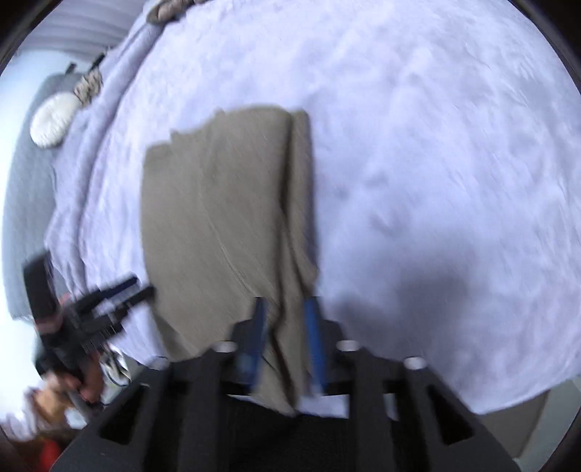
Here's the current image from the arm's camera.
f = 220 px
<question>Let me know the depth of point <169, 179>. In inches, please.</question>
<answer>I'd estimate 8.9 inches.</answer>
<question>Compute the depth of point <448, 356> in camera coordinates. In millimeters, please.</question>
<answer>Roughly 113 millimeters.</answer>
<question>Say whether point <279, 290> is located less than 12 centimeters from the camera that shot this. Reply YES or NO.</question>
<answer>NO</answer>
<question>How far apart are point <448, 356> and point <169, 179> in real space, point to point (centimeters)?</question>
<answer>The distance is about 31.3 centimeters.</answer>
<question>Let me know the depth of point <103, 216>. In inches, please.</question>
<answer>Approximately 15.5 inches.</answer>
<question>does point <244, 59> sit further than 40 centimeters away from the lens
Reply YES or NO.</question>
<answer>NO</answer>
